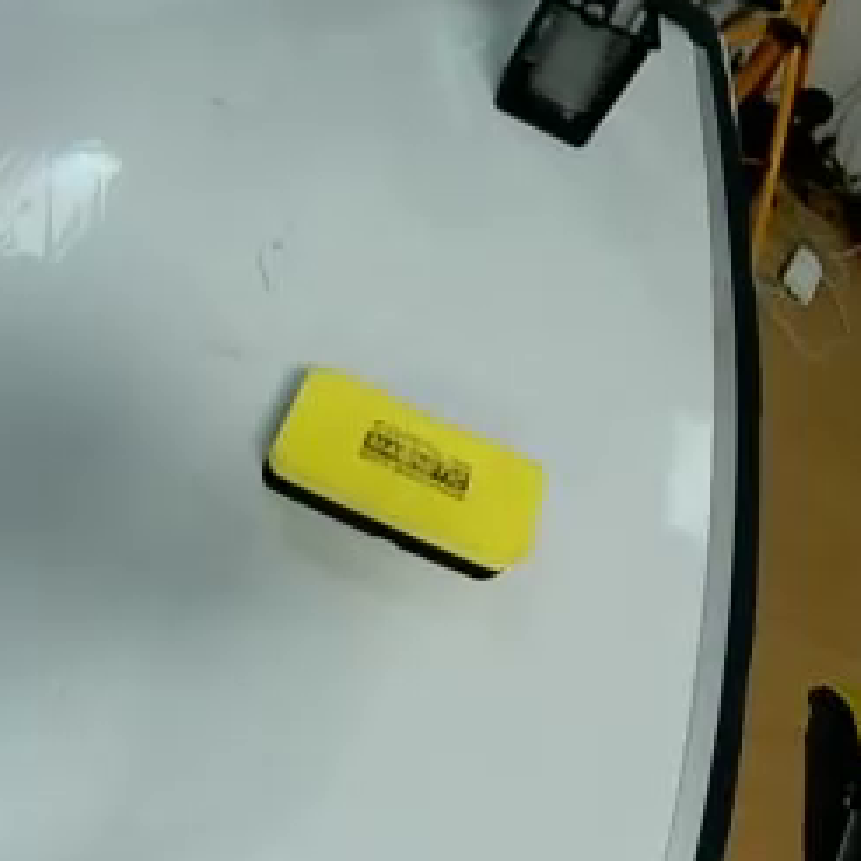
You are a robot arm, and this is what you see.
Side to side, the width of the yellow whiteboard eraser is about 2.1 inches.
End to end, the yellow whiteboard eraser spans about 4.3 inches.
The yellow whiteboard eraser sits 11.4 inches from the camera.
